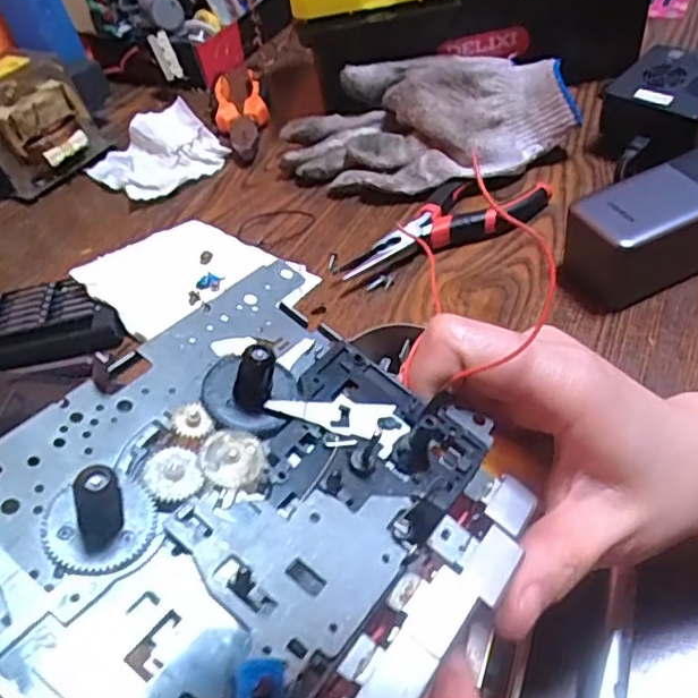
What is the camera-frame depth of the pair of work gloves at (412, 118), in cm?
49.9
